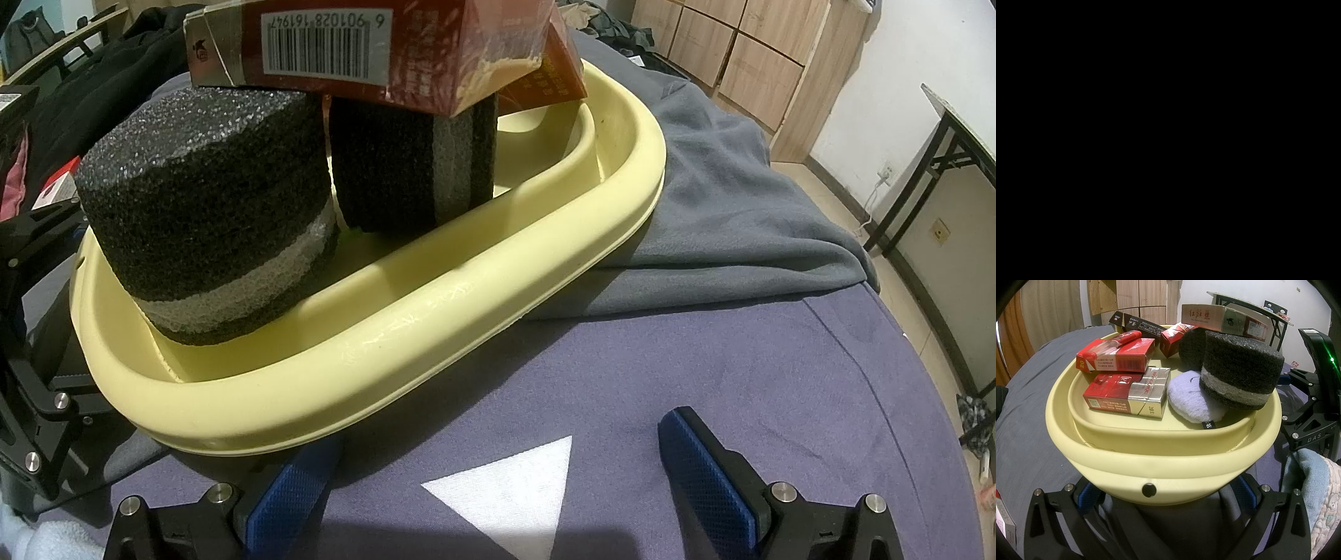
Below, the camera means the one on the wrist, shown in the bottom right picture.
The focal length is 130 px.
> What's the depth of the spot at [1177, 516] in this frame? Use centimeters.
Approximately 8.7 centimeters
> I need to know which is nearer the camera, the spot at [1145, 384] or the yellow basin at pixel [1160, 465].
The yellow basin at pixel [1160, 465]
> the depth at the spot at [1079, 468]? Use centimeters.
Approximately 6.1 centimeters
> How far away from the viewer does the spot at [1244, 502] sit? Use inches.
Approximately 2.8 inches
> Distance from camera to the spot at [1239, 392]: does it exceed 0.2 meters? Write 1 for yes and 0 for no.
0
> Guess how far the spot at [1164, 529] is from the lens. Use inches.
Approximately 3.1 inches
